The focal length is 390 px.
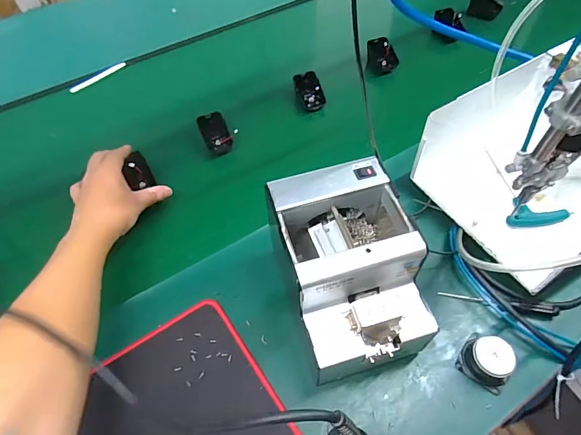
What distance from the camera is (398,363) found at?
44.8 cm

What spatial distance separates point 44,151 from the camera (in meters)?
0.738

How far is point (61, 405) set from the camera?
325mm

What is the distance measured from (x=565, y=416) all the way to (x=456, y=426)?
647 mm

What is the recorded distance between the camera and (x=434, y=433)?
40.1 cm

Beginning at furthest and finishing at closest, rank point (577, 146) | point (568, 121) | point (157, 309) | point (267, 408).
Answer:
1. point (157, 309)
2. point (267, 408)
3. point (577, 146)
4. point (568, 121)

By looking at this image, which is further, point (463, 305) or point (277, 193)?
point (463, 305)

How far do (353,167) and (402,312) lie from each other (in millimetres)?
155

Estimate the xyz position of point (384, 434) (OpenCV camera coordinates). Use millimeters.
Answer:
(96, 222, 402)

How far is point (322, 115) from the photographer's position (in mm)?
690

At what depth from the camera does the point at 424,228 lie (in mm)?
551

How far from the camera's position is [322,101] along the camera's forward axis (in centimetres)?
69.0

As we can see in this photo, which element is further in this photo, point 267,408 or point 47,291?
point 267,408

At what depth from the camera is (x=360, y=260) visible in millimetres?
357

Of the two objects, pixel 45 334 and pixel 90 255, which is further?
pixel 90 255

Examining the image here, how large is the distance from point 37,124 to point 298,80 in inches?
19.38

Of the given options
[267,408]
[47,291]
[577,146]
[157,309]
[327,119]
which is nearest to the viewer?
[577,146]

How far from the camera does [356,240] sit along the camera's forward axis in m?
0.454

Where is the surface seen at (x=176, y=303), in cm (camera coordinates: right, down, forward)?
(-14.3, 10.7, 49.1)

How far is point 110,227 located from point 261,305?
0.673 ft

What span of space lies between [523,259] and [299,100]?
43.4 cm

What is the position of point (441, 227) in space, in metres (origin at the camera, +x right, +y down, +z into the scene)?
(0.205, 0.013, 0.533)

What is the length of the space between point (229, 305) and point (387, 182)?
0.243 m
